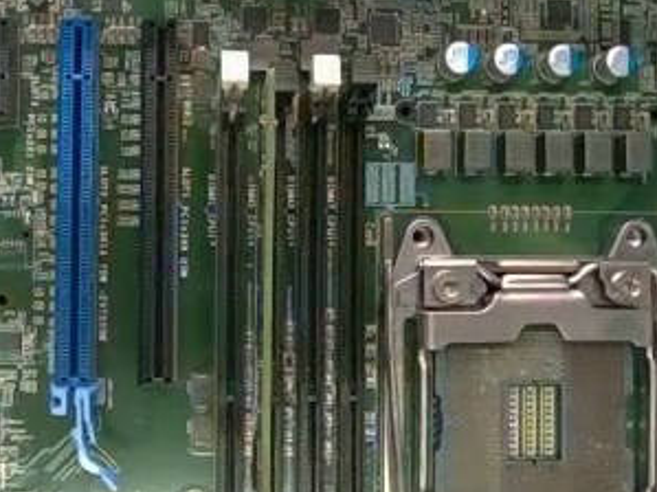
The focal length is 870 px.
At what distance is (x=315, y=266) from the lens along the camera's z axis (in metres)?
0.221

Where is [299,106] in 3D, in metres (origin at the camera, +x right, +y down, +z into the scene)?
(-0.008, -0.035, 0.217)

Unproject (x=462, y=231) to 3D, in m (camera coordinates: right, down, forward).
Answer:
(0.034, -0.004, 0.228)

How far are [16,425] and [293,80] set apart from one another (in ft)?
0.360

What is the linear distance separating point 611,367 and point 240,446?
9.7 cm

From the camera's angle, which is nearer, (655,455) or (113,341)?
(113,341)

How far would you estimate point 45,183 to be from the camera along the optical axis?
21.2cm

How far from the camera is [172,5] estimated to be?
0.216 meters

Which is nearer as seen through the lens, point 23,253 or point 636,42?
point 23,253

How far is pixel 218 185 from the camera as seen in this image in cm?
21.7

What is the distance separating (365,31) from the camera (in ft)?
0.735

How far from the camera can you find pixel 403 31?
225 mm

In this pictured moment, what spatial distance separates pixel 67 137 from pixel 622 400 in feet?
0.510

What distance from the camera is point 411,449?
0.225 meters

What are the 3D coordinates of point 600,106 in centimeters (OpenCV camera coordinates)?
(7.0, -3.6, 23.4)

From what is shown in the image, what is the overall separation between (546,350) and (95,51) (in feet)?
0.447

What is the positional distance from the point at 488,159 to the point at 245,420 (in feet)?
0.295

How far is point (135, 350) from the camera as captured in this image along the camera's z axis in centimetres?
21.5

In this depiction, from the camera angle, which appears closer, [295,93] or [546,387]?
[295,93]

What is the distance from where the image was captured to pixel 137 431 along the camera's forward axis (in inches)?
8.49

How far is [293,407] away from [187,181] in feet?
0.207
